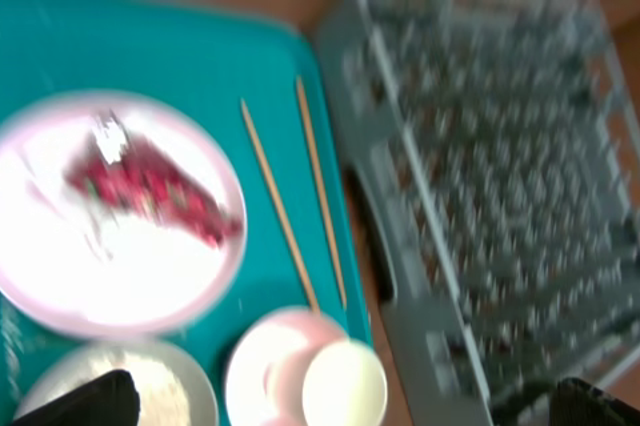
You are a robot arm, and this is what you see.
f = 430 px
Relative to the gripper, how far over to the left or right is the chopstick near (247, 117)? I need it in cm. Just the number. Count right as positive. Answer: -9.4
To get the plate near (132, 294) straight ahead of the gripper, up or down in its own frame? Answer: down
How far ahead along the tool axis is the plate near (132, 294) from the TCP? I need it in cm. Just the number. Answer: 20.9
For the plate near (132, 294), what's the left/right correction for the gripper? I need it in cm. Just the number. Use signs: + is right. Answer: -16.4
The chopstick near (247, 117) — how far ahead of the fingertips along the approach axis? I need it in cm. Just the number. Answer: 35.3
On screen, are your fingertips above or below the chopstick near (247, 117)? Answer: below
